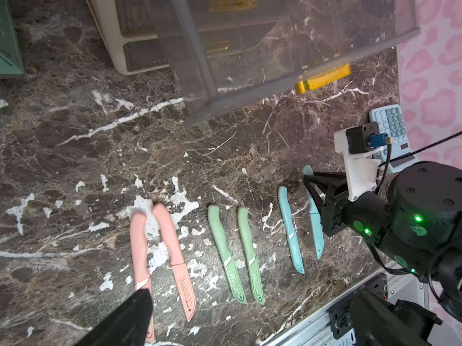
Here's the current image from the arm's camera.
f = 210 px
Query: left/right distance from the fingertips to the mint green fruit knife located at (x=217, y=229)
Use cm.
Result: Left: 5.0 centimetres.
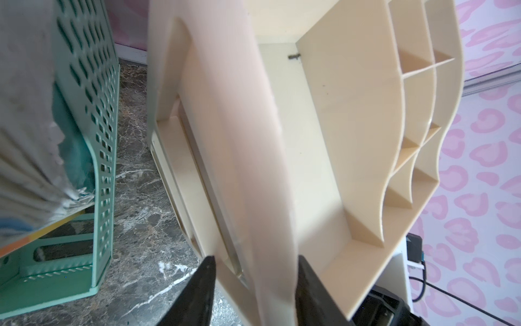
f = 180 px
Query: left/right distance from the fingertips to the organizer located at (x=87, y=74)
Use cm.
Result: Left: 12.6 centimetres.
